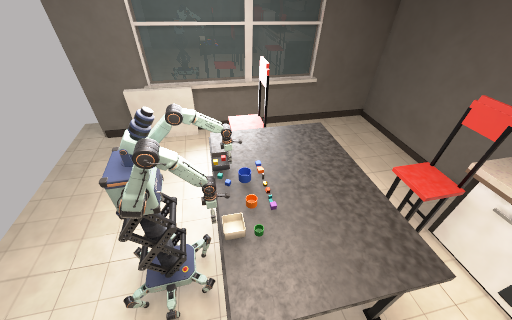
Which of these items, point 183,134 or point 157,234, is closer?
point 157,234

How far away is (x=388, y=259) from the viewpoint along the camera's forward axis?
4.179ft

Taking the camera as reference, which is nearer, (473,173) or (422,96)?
(473,173)

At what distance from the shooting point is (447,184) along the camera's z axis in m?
1.97

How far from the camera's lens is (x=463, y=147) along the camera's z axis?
2794 millimetres

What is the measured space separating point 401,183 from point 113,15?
433.2 cm

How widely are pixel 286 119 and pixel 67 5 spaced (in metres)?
3.41

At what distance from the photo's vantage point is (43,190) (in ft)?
9.17

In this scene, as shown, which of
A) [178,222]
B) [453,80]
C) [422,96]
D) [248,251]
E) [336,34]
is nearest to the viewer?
[248,251]

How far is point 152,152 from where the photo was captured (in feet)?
2.79

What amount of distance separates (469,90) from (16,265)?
5.14 meters

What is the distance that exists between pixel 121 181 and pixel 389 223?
5.239 ft

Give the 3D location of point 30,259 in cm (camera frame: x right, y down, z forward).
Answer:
(-214.6, 94.7, 212.1)

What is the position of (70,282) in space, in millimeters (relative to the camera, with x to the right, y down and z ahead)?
(-1641, 1084, 1972)

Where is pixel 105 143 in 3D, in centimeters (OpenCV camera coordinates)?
(-243.1, -26.7, 360.0)

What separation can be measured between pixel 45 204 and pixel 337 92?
4.64 metres

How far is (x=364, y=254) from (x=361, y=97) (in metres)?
3.81

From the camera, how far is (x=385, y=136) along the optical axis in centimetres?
397.5

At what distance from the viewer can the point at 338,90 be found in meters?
4.14

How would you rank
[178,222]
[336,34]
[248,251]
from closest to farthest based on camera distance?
[248,251] < [178,222] < [336,34]

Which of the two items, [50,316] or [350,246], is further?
[50,316]

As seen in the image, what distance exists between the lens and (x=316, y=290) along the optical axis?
1.14 metres

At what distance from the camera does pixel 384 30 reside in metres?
3.63
